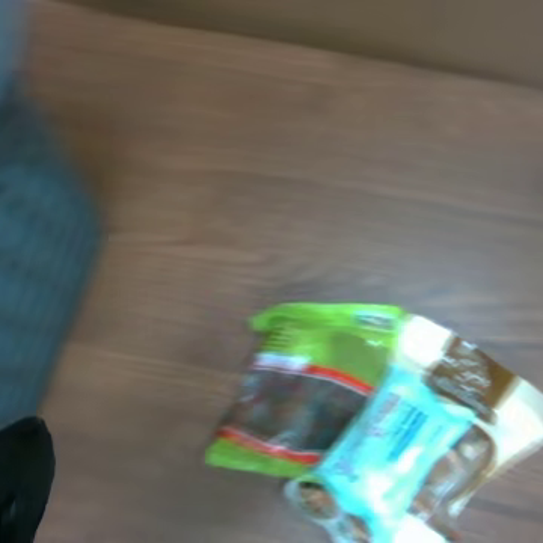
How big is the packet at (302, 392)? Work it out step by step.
Physical span ≈ 15.3 cm
Endpoints: (275, 473), (333, 305)
Apparent span = √((333 - 275)² + (473 - 305)²) = 178 px
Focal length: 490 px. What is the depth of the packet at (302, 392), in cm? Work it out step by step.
Depth = focal length × physical span / apparent span = 490 × 15.3 / 178 = 42.1 cm
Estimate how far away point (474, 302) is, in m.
0.494
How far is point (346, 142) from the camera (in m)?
0.537
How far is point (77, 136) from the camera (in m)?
0.533
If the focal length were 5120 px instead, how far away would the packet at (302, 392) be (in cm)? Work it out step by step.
Depth = focal length × physical span / apparent span = 5120 × 15.3 / 178 = 440.1 cm
